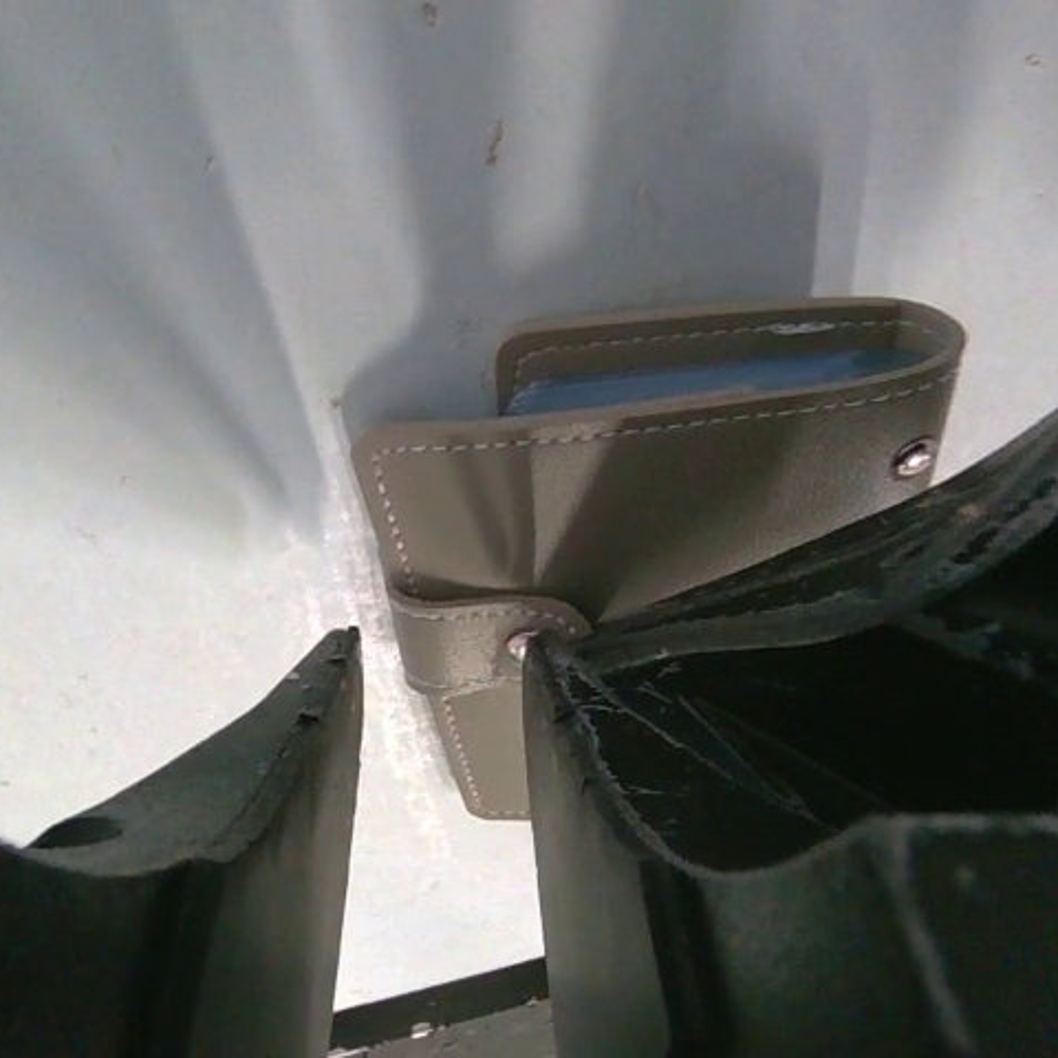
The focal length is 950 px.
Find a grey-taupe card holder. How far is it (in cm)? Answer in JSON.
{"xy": [706, 430], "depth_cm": 13.2}
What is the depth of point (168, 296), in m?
0.125
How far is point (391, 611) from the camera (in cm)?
16.8
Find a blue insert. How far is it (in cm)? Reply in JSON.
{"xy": [783, 373], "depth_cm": 13.9}
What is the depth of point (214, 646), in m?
0.166
